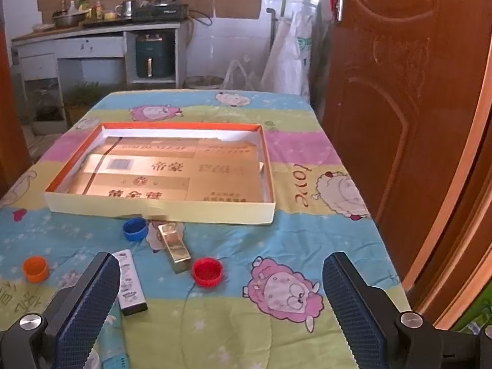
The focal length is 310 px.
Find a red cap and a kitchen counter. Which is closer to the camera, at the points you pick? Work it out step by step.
Red cap: pixel (207, 272), depth ~ 30.7 cm
Kitchen counter: pixel (97, 38), depth ~ 170.1 cm
Comparison: 30.7 < 170.1
Closer to the camera: red cap
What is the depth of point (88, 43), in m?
1.714
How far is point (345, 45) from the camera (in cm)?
103.2
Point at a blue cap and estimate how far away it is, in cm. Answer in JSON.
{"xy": [134, 229], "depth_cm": 36.0}
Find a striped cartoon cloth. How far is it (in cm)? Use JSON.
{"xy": [331, 225], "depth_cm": 37.9}
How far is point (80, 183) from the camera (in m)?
0.435
